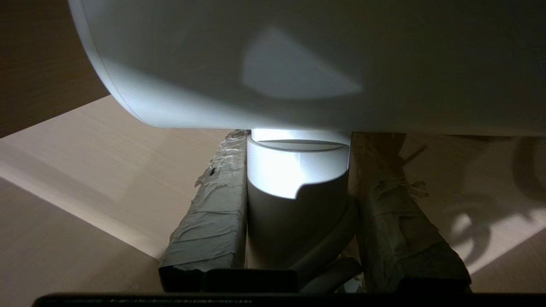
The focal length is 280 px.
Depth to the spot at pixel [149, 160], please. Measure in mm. 201 mm
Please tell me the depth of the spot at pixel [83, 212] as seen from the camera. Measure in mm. 242 mm
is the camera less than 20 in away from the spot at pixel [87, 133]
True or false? True
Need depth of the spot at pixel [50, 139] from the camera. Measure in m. 0.203 m
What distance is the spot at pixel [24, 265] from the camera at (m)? 0.221 m
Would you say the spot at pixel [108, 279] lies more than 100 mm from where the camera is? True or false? True
